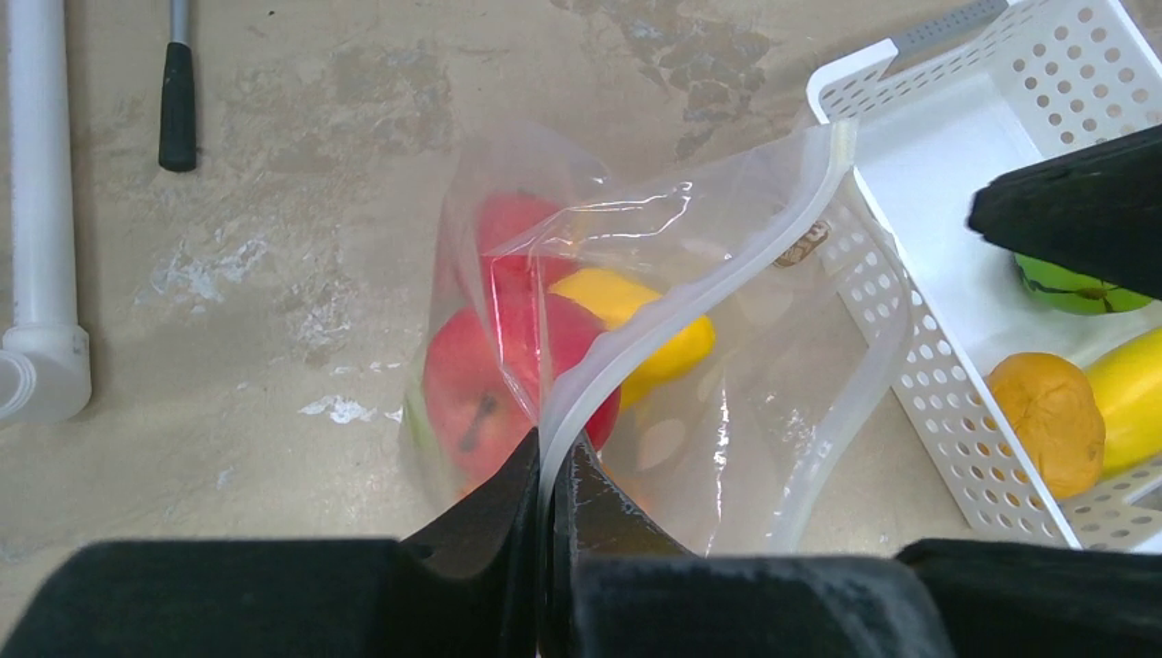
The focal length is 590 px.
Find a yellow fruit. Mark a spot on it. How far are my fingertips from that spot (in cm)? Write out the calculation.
Where the fingertips would meet: pixel (558, 431), depth: about 14.8 cm
Yellow fruit: pixel (1132, 391), depth: about 33.3 cm
Forward = object depth - fingertip depth = 33.3 - 14.8 = 18.5 cm
Right of the fingertips: about 31.9 cm
Down from the fingertips: about 0.8 cm
Distance = sqrt(forward^2 + right^2 + down^2) = sqrt(18.5^2 + 31.9^2 + 0.8^2) = 36.9 cm
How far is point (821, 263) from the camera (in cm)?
37.7
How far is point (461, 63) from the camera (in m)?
0.386
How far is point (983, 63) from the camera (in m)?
0.406
